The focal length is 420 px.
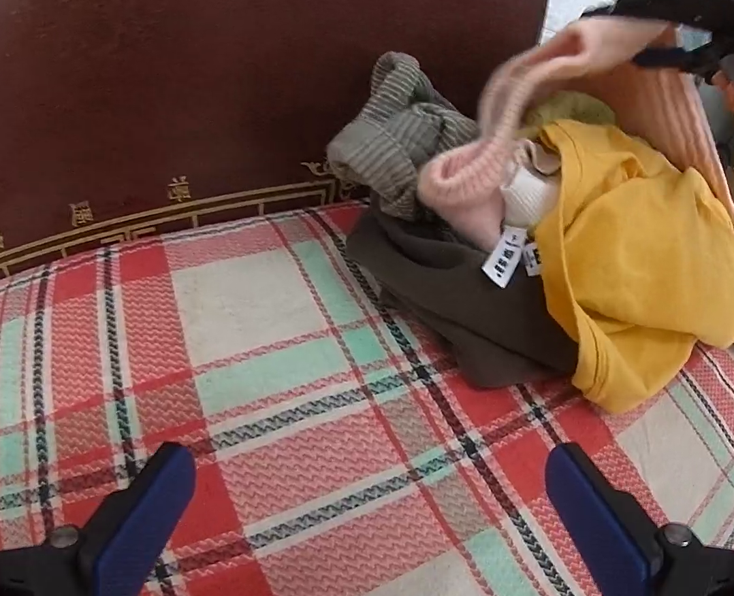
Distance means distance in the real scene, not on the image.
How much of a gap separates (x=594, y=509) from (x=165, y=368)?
203 millimetres

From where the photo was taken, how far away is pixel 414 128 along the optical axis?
202mm

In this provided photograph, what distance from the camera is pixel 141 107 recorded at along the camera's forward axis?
23.5 cm

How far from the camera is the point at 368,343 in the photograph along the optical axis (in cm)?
23.6

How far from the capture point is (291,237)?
0.981ft

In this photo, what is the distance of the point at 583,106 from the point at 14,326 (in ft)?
1.274

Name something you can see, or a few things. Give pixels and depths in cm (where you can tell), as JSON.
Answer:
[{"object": "pink sweater", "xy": [514, 106]}, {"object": "bed", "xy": [316, 446], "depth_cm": 18.4}]

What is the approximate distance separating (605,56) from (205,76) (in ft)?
0.857

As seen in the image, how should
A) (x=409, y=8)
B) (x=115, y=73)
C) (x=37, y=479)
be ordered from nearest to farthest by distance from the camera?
(x=37, y=479) → (x=115, y=73) → (x=409, y=8)

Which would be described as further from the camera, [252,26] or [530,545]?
[252,26]

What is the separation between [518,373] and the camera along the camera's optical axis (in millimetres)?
218

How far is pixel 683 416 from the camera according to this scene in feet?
0.744

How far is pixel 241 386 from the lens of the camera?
20.2cm

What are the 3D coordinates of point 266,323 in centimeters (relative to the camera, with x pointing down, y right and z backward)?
(1.4, -5.8, -23.5)

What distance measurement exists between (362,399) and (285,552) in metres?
0.086

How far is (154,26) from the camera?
205 millimetres

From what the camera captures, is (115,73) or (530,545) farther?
(115,73)

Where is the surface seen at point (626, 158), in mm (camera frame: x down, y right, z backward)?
(-83, 147, -196)
